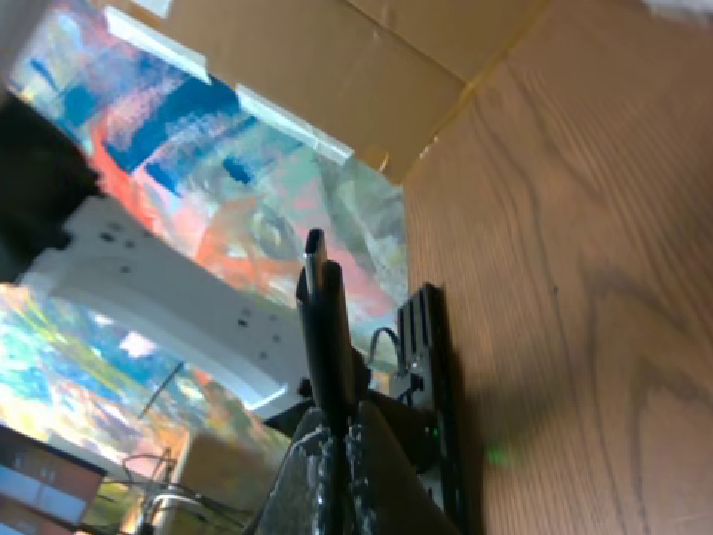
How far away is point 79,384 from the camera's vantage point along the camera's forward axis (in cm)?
138.8

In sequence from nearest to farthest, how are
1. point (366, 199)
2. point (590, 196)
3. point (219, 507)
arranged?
1. point (590, 196)
2. point (366, 199)
3. point (219, 507)

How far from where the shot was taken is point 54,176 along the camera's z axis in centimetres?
29.8

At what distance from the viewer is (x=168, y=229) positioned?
0.99 metres

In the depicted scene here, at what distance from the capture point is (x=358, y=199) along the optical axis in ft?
3.07

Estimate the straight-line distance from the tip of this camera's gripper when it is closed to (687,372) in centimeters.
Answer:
27.8

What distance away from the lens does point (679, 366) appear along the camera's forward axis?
0.29m

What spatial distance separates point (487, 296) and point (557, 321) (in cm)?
10.3

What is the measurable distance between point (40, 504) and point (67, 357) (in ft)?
1.61

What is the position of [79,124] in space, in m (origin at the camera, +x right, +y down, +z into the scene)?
(-0.509, -0.264, 0.850)

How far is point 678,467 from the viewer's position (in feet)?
0.88

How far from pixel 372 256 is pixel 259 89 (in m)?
0.41

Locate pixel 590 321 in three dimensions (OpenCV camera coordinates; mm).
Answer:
(173, 40, 367)

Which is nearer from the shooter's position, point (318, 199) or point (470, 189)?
point (470, 189)

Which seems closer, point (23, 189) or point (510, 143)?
point (23, 189)

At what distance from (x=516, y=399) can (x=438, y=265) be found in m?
0.24

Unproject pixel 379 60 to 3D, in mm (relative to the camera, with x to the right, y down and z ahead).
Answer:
(36, -327, 760)

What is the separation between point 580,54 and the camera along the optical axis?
550mm

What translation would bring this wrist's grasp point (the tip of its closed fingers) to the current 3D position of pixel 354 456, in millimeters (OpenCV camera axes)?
(5, -5, -20)

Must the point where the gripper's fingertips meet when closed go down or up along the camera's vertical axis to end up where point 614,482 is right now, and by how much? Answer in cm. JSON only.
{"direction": "down", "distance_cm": 9.4}

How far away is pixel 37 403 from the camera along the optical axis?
1.47 meters

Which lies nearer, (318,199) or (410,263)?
(410,263)

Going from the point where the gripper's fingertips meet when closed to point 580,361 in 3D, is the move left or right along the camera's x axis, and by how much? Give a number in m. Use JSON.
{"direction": "right", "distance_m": 0.168}

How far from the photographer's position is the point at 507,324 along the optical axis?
0.45 metres

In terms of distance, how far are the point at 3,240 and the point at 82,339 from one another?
115.2cm

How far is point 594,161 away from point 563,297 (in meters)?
0.14

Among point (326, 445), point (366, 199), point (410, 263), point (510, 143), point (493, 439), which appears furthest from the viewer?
point (366, 199)
